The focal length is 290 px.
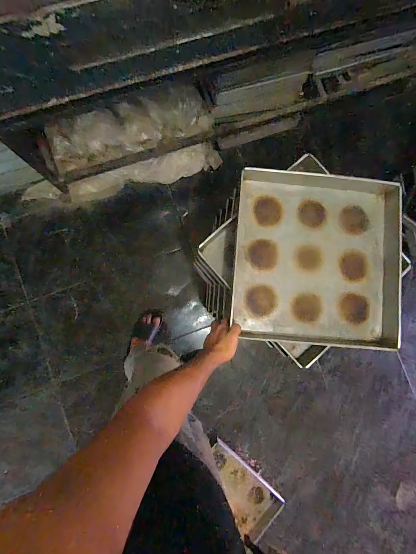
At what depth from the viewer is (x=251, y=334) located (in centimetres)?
74.3

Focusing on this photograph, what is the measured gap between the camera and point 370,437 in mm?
1539

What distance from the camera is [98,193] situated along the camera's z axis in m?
1.317

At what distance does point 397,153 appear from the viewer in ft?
4.349

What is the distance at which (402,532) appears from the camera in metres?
1.461

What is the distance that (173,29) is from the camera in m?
0.701

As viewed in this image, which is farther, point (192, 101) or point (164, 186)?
point (164, 186)

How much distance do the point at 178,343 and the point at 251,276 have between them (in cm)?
70.6

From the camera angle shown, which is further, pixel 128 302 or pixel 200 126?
pixel 128 302

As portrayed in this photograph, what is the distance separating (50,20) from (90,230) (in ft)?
3.044

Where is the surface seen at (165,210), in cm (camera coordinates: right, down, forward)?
(-21.8, -34.2, 146.5)

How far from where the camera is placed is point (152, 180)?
137.7 cm

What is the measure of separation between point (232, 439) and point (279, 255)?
103.4 centimetres

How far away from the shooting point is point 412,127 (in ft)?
4.073

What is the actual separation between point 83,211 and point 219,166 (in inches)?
26.72

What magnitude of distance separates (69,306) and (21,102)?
909 millimetres

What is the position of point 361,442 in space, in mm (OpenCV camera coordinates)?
(792, 852, 1549)

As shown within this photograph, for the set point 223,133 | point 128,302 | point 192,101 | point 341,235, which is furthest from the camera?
point 128,302

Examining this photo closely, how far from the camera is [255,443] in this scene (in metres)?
1.396

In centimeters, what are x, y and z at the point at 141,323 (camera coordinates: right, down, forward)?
(-31.0, 21.5, 135.0)

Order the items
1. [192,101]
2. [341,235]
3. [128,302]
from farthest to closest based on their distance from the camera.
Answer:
[128,302]
[192,101]
[341,235]

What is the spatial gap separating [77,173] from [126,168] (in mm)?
213
